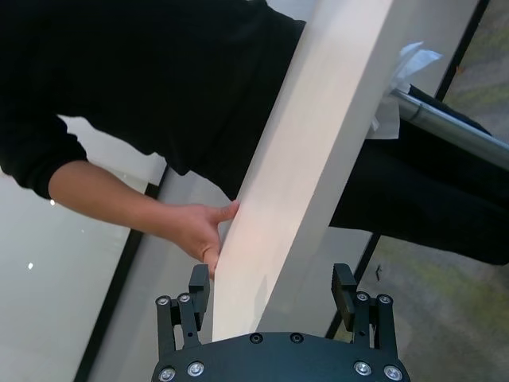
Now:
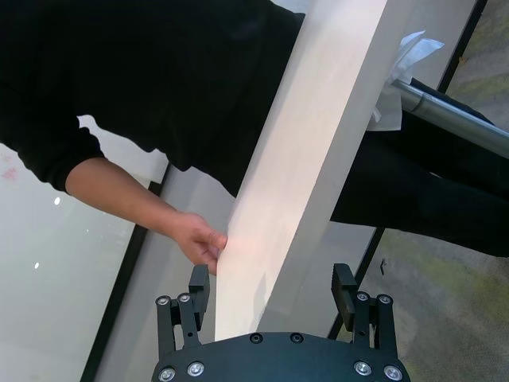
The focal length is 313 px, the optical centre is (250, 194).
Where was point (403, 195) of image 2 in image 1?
[400, 202]
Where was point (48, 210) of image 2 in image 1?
[41, 212]
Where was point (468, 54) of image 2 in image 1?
[464, 63]
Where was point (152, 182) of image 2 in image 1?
[149, 184]
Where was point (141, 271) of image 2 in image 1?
[136, 273]
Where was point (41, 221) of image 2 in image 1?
[37, 221]
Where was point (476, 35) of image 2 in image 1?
[473, 45]
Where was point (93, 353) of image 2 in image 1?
[86, 355]
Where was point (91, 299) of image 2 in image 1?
[86, 301]
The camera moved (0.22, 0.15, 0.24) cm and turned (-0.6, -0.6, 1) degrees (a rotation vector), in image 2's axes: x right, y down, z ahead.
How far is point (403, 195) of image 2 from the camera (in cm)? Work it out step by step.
In image 1: (400, 202)
Lens distortion: small
Corrected for the turn = (400, 202) rotated by (0.6, 0.6, -1) degrees = (404, 196)
Disparity in x = 404 − 403 = 1 px, too small to triangulate
Estimated depth ≈ 61.2 cm
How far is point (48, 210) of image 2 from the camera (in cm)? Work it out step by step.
In image 1: (41, 212)
Lens distortion: small
Corrected for the turn = (41, 212) rotated by (0.6, 0.6, -1) degrees = (46, 212)
Disparity in x = 46 − 48 = -2 px, too small to triangulate
Estimated depth ≈ 121.9 cm
